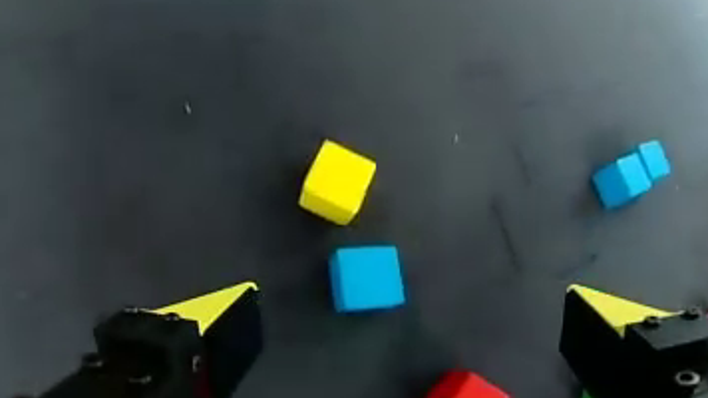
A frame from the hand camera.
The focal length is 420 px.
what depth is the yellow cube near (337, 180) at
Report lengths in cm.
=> Around 20.9 cm.
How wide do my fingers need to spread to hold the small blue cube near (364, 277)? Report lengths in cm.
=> Looks like 3.5 cm.
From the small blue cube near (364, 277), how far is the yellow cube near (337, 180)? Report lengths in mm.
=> It comes to 51 mm.
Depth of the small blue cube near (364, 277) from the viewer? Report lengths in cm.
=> Close to 19.1 cm.
